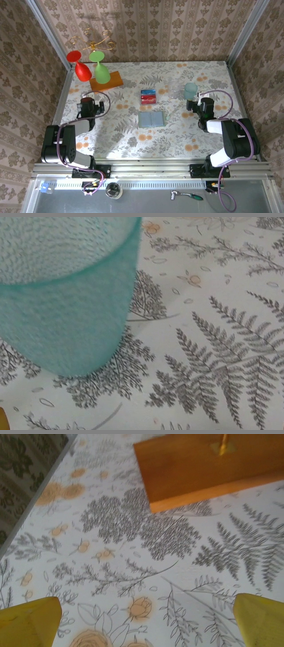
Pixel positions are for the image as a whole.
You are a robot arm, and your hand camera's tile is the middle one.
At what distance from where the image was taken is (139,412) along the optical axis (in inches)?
6.17

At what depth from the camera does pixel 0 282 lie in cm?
13.8

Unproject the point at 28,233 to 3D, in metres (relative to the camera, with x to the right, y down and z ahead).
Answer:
(-0.058, -0.046, 0.140)

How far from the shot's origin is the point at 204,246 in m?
0.23

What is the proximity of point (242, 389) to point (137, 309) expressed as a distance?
8.4 cm

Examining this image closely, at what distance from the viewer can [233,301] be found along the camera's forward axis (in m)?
0.20

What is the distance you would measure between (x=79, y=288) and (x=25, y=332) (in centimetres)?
3.1

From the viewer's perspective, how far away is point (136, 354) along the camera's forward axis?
175 mm

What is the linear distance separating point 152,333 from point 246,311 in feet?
0.23

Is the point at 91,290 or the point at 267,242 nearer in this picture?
the point at 91,290

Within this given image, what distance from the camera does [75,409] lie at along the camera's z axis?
15.6 centimetres

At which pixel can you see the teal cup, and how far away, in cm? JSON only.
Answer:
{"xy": [38, 256], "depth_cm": 15.1}

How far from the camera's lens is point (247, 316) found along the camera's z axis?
194 mm

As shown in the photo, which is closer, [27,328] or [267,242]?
[27,328]

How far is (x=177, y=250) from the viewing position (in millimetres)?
227

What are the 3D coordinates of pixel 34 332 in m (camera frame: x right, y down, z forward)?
(-0.039, 0.003, 0.103)

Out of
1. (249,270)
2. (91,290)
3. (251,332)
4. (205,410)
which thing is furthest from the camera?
(249,270)

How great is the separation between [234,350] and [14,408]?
135 millimetres
